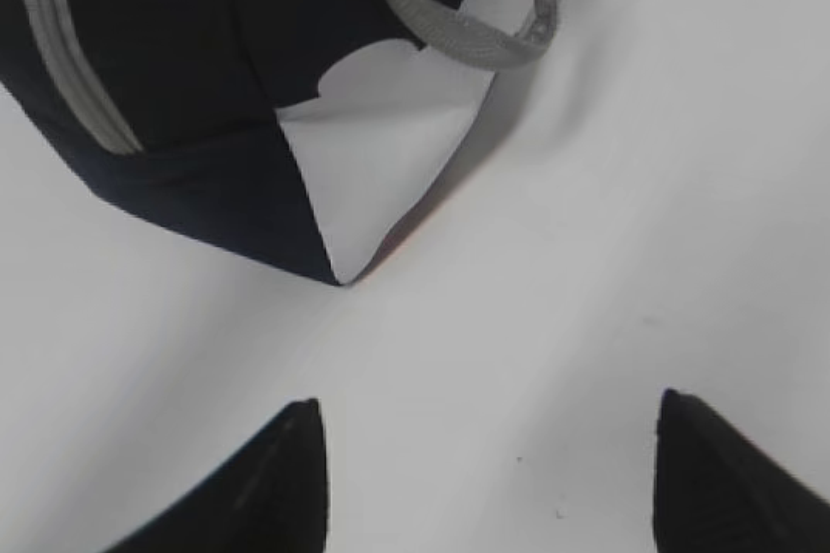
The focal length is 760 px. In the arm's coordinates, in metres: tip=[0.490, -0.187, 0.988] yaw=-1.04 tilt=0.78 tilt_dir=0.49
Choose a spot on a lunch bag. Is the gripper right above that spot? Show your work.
Lunch bag: at (186, 104)
Spot straight below the gripper: (462, 527)
Offset right in the picture: about -0.095 m
Offset up in the picture: about 0.130 m
Picture right, in the arm's axes = (cos(yaw), sin(yaw)) = (cos(-1.04), sin(-1.04)) = (0.506, -0.862)
Picture up, in the arm's axes = (-sin(yaw), cos(yaw)) = (0.862, 0.506)
Move = offset right * picture right + offset up * picture up = -0.095 * (0.506, -0.862) + 0.130 * (0.862, 0.506) = (0.064, 0.148) m
Goal = tip + move = (0.490, -0.187) + (0.064, 0.148) = (0.554, -0.039) m
Distance to move = sqrt(0.064^2 + 0.148^2) = 0.161 m
Lined up (within 0.02 m)? 0.161 >= 0.02, so no
